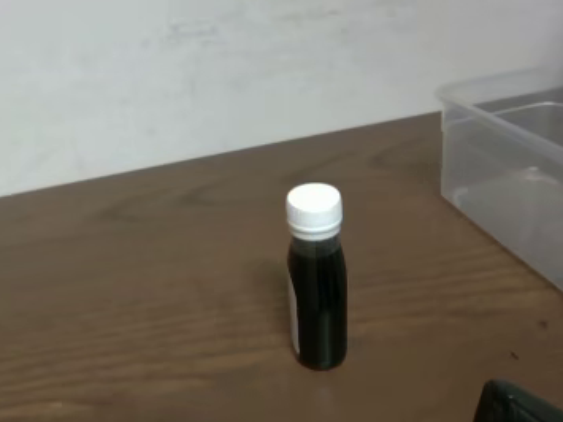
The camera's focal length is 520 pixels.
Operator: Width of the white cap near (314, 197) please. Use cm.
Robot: 2.9 centimeters
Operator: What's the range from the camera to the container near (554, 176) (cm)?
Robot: 32.8 centimeters
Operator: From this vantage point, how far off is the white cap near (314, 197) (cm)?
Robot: 27.9 centimeters
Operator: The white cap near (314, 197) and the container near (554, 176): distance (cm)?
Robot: 17.2 centimeters
